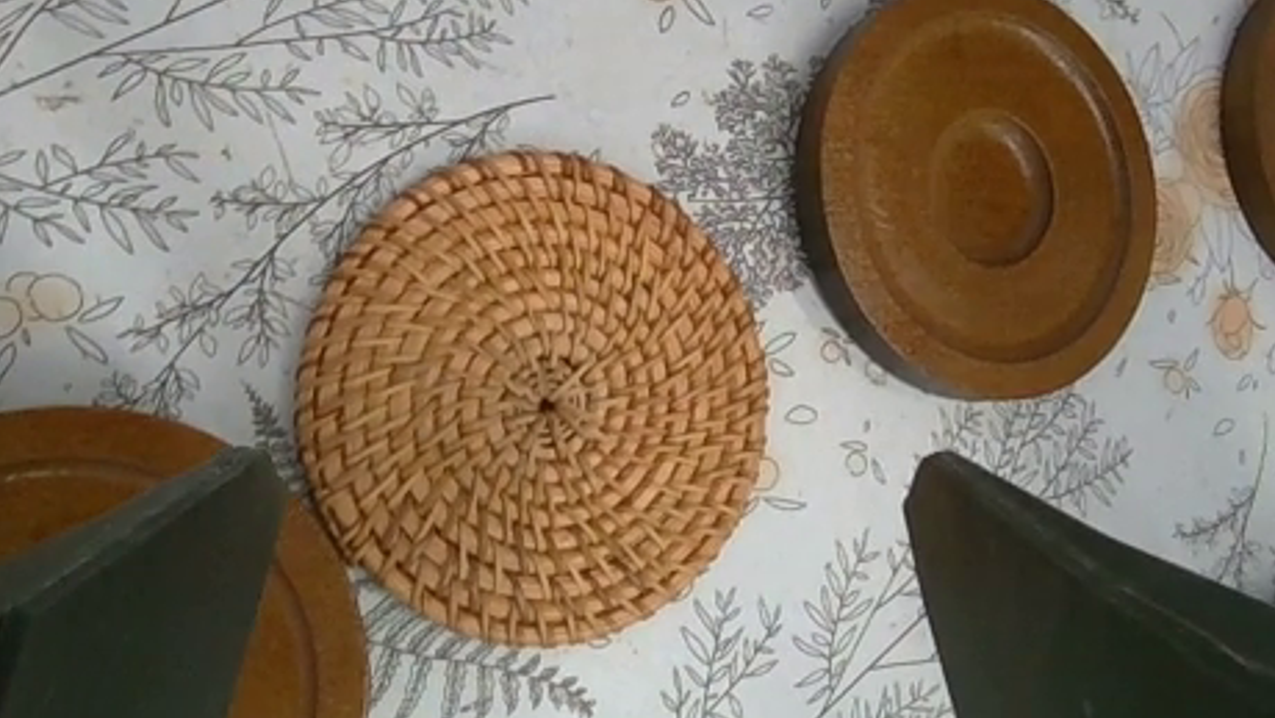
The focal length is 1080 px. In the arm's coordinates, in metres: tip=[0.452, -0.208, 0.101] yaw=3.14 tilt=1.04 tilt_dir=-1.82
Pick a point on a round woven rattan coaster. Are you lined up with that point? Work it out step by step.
Round woven rattan coaster: pixel (536, 397)
Where the gripper would land if it went straight down: (446, 468)
Gap right in the picture ≈ 0.020 m
Gap up in the picture ≈ 0.015 m
Picture right, in the arm's axes = (cos(yaw), sin(yaw)) = (cos(3.14), sin(3.14)) = (-1.000, 0.002)
Picture up, in the arm's axes = (-sin(yaw), cos(yaw)) = (-0.002, -1.000)
Move = gap right × picture right + gap up × picture up = 0.020 × (-1.000, 0.002) + 0.015 × (-0.002, -1.000) = (-0.020, -0.015) m
New position = tip + move = (0.452, -0.208) + (-0.020, -0.015) = (0.432, -0.223) m
Length of the move = √((-0.020)² + (-0.015)²) = 0.025 m
Lined up (within 0.02 m)? 0.025 ≥ 0.02, so no
